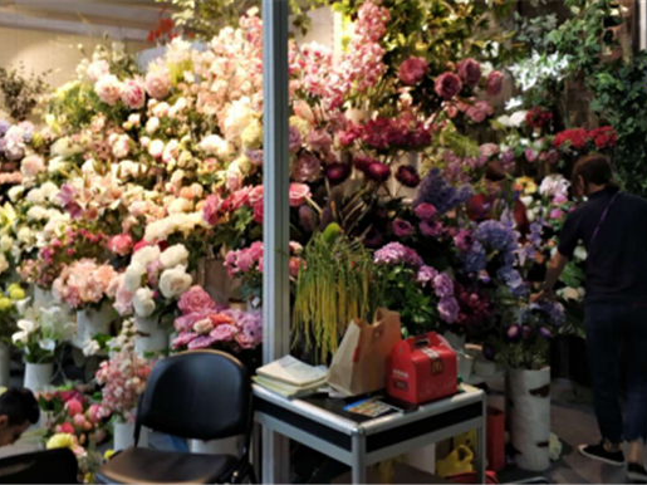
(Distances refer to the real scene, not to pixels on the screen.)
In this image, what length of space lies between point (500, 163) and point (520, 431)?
4.74ft

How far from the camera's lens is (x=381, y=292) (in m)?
2.79

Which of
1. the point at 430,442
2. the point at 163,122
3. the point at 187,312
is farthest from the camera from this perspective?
the point at 163,122

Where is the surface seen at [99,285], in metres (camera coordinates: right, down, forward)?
(-1.05, 0.20, 3.57)

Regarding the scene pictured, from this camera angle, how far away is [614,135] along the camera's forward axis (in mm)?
4812

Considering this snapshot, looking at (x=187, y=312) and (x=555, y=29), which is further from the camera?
(x=555, y=29)

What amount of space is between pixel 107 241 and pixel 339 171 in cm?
137

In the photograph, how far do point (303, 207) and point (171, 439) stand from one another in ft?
3.55

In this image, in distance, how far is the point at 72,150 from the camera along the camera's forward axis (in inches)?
166

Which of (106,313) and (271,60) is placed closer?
(271,60)

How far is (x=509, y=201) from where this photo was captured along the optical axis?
3.93 meters

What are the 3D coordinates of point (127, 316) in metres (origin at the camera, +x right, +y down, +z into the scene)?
(-0.95, 0.35, 3.65)

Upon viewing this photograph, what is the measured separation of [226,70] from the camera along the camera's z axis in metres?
3.45

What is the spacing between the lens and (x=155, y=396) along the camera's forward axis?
276 centimetres

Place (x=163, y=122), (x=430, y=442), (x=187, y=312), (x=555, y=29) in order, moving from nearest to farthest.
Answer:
(x=430, y=442)
(x=187, y=312)
(x=163, y=122)
(x=555, y=29)

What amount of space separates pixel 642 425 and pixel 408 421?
1.77 metres

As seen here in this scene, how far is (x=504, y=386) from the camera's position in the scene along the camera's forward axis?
12.5 feet

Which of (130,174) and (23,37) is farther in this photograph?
(23,37)

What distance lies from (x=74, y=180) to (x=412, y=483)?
86.3 inches

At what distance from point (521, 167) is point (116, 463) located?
369 cm

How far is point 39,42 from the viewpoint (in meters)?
5.76

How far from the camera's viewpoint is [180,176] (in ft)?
11.7

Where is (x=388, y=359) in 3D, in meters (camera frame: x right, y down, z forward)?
(0.22, 0.39, 2.55)
